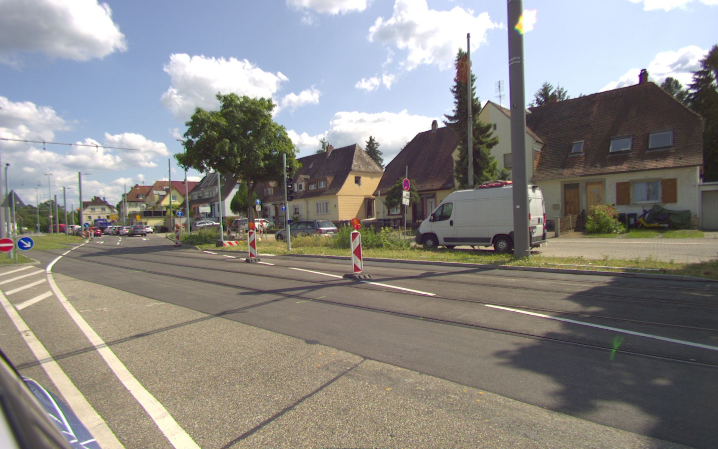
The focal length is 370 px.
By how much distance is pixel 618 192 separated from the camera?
2270cm

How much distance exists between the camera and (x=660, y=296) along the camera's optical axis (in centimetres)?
671

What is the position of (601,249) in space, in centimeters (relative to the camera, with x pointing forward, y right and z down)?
(1462, 972, 101)

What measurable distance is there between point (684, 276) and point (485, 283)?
13.6ft

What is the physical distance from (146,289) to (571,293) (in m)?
9.85

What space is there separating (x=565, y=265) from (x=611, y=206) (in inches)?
654

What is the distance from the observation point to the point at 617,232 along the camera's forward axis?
64.8ft

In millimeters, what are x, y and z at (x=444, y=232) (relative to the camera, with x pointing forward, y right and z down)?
(15041, 3648, 382)

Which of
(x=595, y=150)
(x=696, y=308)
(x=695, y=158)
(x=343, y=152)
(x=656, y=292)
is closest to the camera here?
(x=696, y=308)

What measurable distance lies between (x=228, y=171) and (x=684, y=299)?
25946mm

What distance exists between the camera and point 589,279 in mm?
8553

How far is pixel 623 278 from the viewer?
27.7 feet

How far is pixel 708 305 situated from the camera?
6.07 meters

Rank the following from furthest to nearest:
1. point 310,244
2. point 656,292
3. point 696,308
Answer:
point 310,244
point 656,292
point 696,308

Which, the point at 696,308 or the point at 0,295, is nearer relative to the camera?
the point at 696,308

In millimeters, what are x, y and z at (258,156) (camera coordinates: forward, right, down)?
(25049, -6383, -4323)

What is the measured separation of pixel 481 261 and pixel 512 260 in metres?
1.26

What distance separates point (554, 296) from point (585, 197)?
20475mm

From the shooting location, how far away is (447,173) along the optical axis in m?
31.9

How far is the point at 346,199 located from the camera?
134ft

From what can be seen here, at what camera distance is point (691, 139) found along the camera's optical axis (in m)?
21.3

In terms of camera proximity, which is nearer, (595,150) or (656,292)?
(656,292)

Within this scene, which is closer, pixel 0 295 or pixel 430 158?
pixel 0 295
